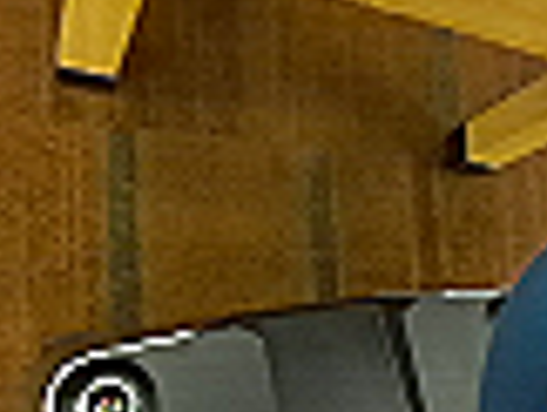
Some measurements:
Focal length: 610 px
Could you estimate how far pixel [530, 138] is from the camera? [centimeters] A rough figure will do. 99 centimeters.
i need the depth for pixel [118, 91]
[centimeters] A rough figure will do. 102 centimeters.
Does the camera see pixel [16, 273] from a shorter distance than pixel [293, 347]? Answer yes or no. No.
Estimate how far from the lens pixel [543, 334] is. [centimeters] A rough figure will do. 19 centimeters.
Depth to pixel [280, 57], please. [centimeters] A rough figure will do. 112 centimeters.
What's the 3D distance pixel [16, 273] to pixel [530, 185]? [centimeters] A rough figure will do. 96 centimeters.
